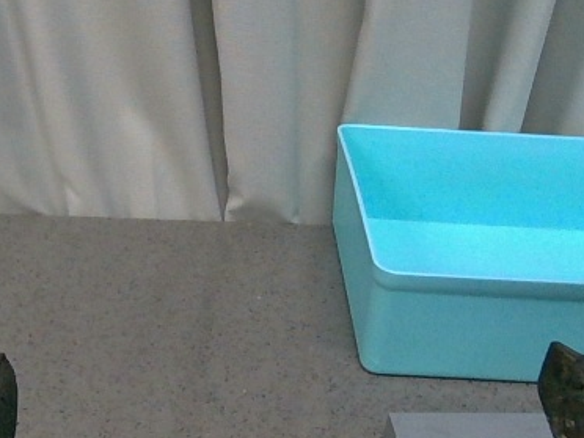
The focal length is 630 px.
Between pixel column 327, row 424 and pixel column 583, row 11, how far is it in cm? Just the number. 43.4
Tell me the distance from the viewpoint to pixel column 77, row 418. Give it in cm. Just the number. 40.3
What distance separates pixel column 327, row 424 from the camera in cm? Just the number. 42.5
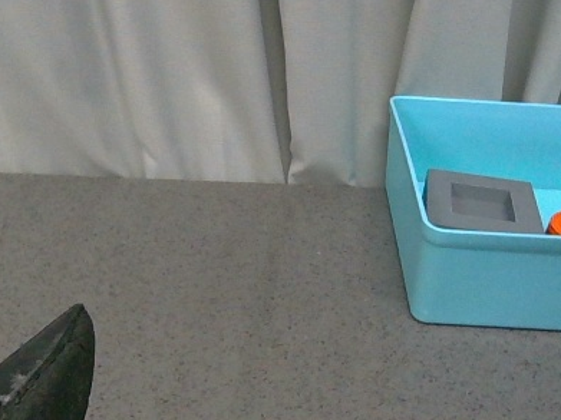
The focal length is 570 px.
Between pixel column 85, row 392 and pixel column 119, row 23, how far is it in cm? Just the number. 51.5
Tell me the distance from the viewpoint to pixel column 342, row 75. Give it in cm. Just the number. 56.9
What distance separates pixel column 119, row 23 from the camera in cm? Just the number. 54.7
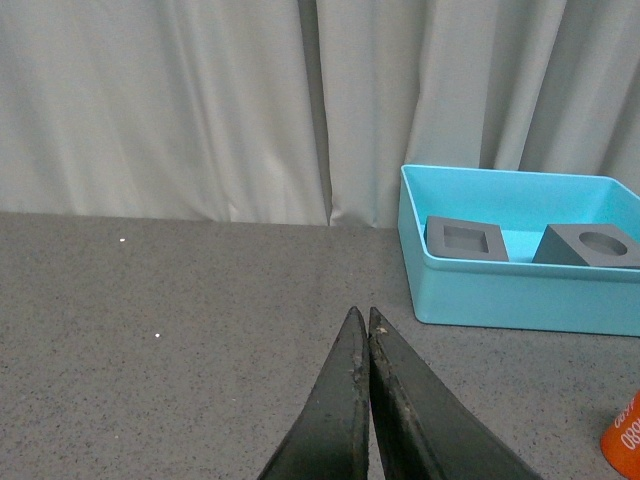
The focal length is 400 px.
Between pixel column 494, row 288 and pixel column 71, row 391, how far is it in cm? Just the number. 43.6
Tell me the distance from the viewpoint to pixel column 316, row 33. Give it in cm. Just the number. 50.9
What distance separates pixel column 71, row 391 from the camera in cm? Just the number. 37.9
